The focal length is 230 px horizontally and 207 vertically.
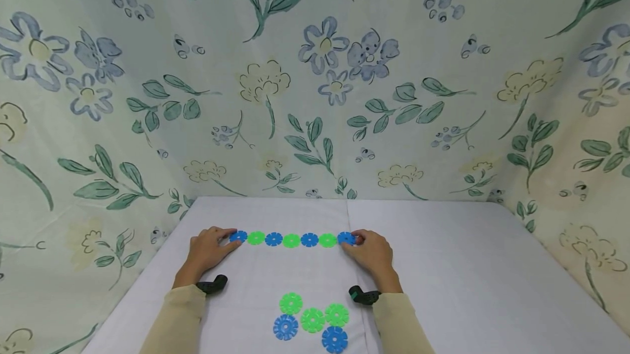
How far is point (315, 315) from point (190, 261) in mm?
310

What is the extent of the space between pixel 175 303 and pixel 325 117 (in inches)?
21.39

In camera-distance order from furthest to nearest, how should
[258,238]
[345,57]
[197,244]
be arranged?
[258,238], [197,244], [345,57]

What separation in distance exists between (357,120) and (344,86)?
104mm

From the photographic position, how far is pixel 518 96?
54.9 cm

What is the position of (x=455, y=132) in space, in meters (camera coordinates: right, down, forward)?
(0.366, -0.129, 0.618)

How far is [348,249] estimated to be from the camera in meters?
0.585

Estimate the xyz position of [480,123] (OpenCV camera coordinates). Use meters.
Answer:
(0.418, -0.149, 0.600)

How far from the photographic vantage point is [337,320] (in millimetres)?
473

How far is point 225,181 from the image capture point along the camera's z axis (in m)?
0.741

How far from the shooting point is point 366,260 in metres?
0.537

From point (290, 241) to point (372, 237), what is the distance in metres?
0.218

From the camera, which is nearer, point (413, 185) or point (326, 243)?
point (326, 243)

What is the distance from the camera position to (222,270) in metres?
0.557

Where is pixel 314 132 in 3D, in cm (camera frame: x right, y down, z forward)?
(-0.2, -13.3, 62.6)

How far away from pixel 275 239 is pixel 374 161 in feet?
1.213

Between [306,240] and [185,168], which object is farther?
[185,168]

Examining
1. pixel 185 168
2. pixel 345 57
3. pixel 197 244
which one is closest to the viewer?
pixel 345 57

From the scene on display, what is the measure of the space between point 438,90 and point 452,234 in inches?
17.64

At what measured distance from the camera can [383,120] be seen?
59.9 centimetres

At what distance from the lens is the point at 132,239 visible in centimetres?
53.3

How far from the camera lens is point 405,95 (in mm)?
557

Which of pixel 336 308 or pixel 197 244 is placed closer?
pixel 336 308
